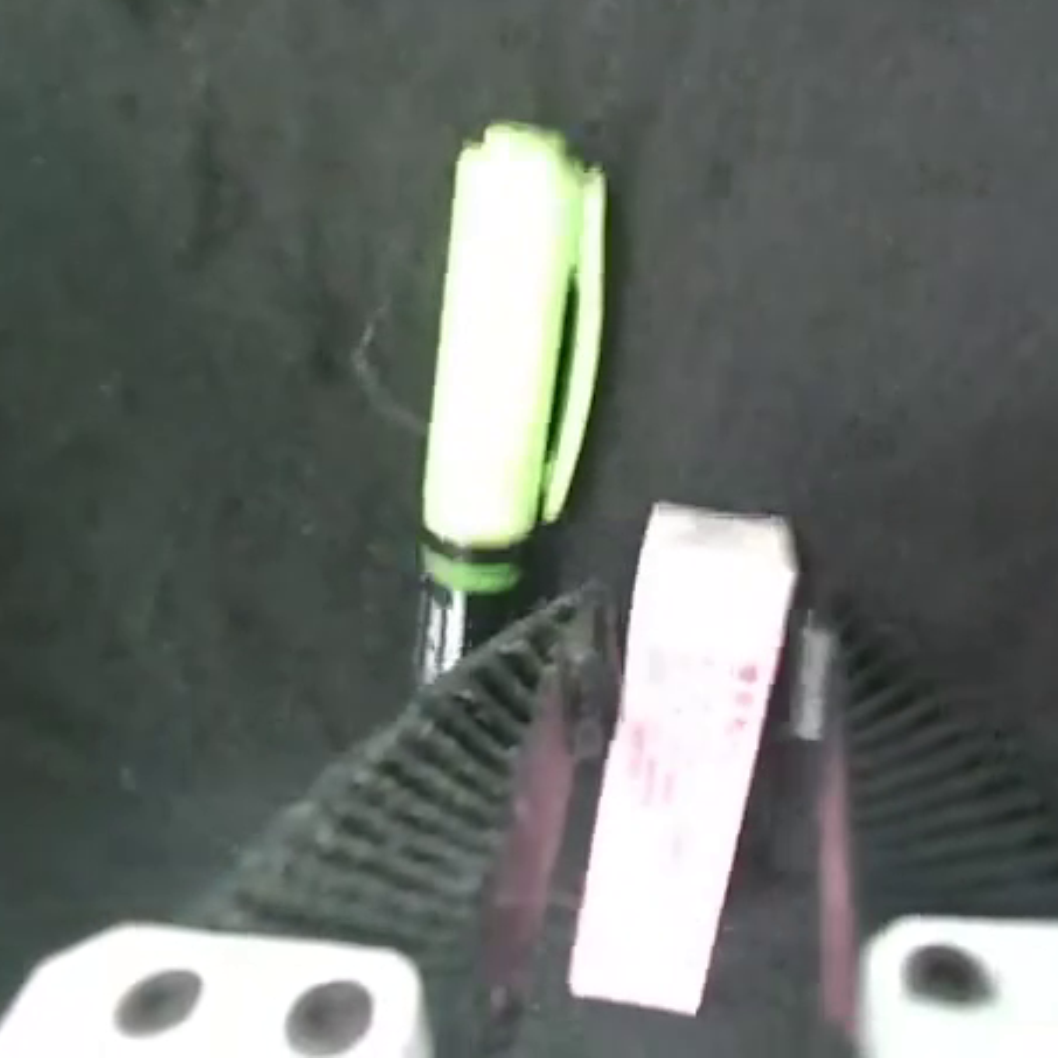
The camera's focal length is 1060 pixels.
(1) Looking at the picture, what's the actual width of the pink-white eraser (cm)? Answer in JSON.
Solution: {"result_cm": 1.7}
(2) Estimate the real-world distance between the pink-white eraser located at (678,755) and the green pen located at (505,358). In cm, please. Answer in JSON.
Solution: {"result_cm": 5.0}
